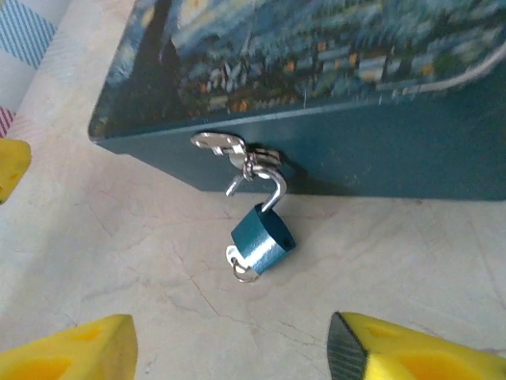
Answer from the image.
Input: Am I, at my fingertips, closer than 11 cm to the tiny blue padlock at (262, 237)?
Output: yes
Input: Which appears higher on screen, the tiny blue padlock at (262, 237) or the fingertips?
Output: the tiny blue padlock at (262, 237)
